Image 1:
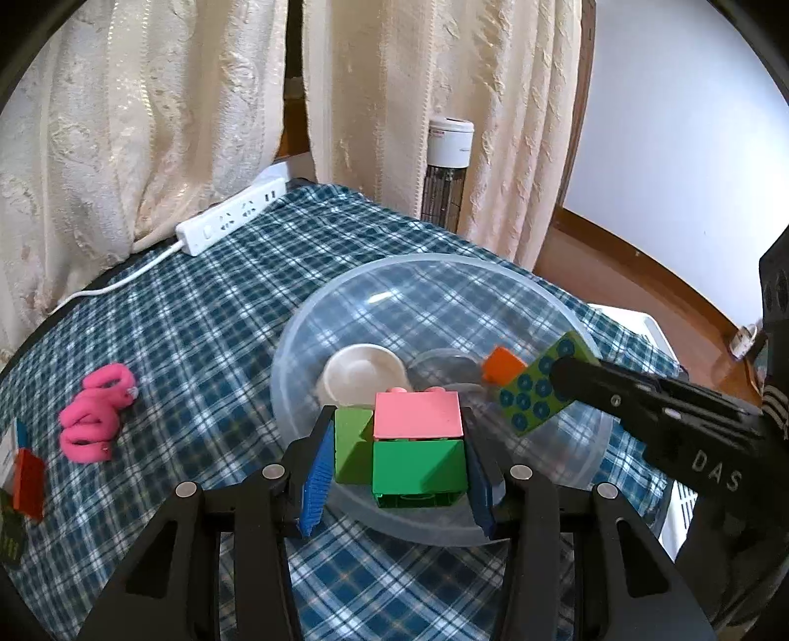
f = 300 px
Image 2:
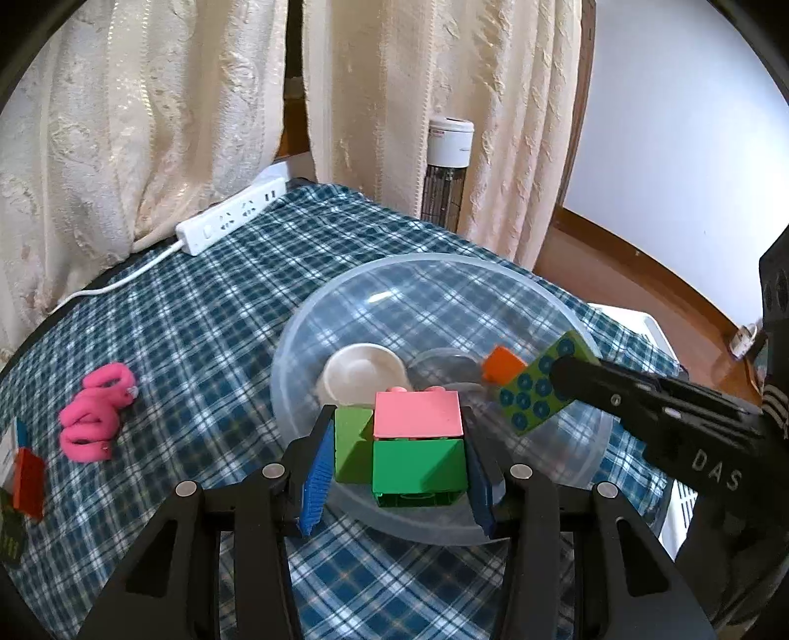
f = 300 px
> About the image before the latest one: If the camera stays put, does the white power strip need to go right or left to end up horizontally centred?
Right.
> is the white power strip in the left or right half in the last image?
Left.
